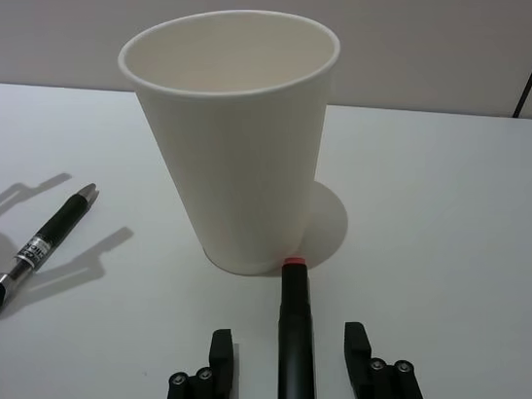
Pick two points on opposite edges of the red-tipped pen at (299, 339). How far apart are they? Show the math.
Actual span ~ 1.5 cm
Edges: (278, 339), (312, 339)
Apparent span = 312 - 278 = 34 px
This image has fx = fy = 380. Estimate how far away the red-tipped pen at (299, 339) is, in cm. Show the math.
Distance from the camera = focal length * actual span / apparent span = 380 * 1.5 / 34 = 16.8 cm
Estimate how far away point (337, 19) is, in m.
0.293
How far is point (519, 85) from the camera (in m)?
0.300
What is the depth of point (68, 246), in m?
0.232
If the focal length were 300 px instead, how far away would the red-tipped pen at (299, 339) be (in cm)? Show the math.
Distance from the camera = focal length * actual span / apparent span = 300 * 1.5 / 34 = 13.2 cm
